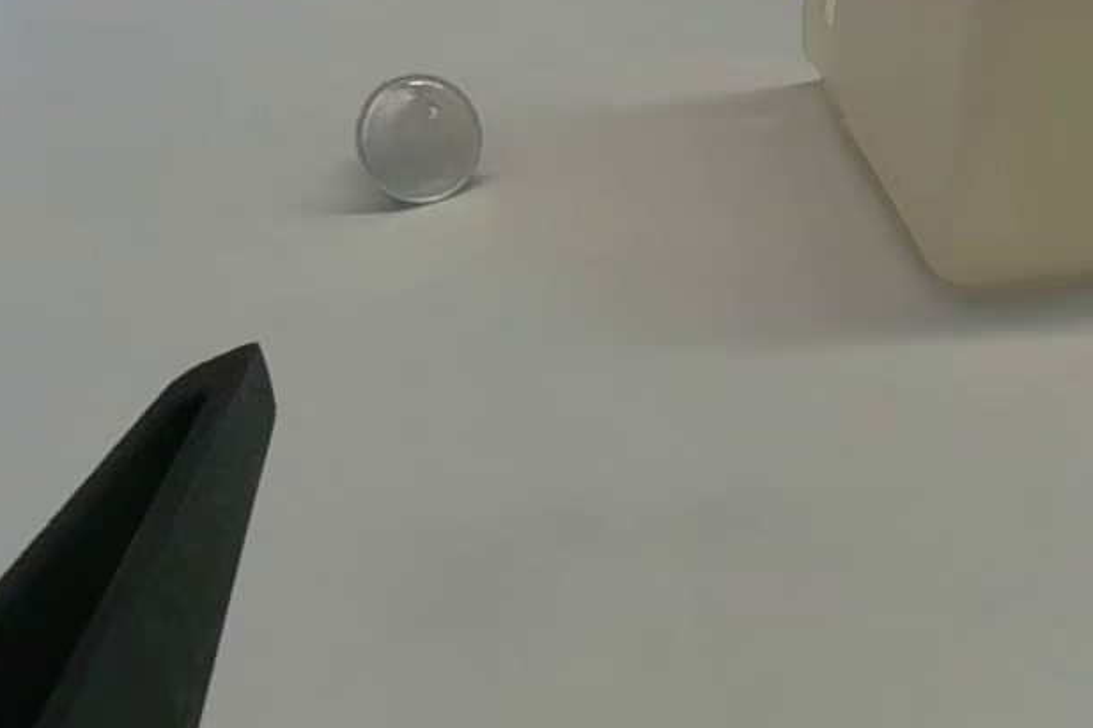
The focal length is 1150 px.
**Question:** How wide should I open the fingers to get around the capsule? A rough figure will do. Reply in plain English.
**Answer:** My estimate is 4 centimeters.

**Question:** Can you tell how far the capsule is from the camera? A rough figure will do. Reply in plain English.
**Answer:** Around 33 centimeters.

